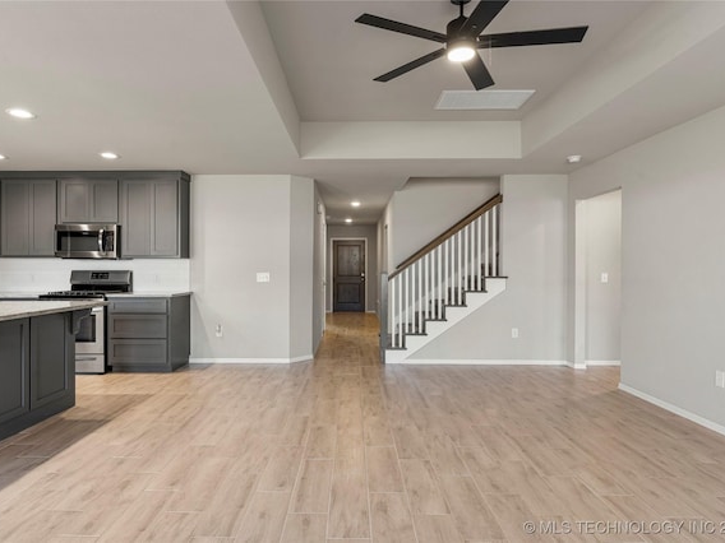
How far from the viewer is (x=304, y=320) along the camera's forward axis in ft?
18.5

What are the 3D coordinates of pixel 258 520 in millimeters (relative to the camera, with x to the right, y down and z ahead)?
(-504, 1204, 2029)

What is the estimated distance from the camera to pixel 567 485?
7.96 feet

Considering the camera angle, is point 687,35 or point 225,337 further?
point 225,337

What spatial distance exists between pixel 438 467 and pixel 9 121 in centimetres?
423

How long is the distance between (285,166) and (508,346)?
12.0ft

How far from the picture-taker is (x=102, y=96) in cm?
291

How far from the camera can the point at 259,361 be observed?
18.0 feet

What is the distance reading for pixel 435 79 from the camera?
364 centimetres

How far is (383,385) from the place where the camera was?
14.8 ft

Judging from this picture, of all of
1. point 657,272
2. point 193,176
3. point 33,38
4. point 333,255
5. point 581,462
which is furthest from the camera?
point 333,255

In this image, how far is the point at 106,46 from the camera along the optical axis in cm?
223

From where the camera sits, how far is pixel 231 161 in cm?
478

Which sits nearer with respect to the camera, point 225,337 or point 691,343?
point 691,343

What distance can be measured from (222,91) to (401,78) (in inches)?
60.6

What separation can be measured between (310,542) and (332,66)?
10.6ft

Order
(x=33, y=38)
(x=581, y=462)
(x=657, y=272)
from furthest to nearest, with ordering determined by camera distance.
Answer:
(x=657, y=272), (x=581, y=462), (x=33, y=38)

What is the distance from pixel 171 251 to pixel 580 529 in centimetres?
493

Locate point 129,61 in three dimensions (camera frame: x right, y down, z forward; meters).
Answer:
(-1.35, -1.22, 2.41)

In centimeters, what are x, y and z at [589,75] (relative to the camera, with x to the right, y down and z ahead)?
(179, -155, 343)

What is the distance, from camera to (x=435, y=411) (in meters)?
3.69

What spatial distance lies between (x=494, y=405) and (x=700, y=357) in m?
1.65

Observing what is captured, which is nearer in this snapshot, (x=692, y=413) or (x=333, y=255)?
(x=692, y=413)
